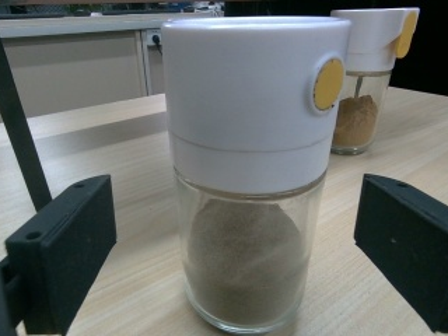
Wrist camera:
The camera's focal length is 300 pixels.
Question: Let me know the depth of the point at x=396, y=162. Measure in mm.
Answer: I'd estimate 317mm.

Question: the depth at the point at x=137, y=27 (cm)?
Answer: Its depth is about 135.2cm.

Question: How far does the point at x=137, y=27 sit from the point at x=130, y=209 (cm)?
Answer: Close to 132.5cm.

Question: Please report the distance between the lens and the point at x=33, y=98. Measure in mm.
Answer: That's 1216mm.

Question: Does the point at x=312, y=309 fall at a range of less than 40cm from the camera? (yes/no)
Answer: yes

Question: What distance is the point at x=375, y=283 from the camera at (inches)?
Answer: I'd estimate 7.0in.

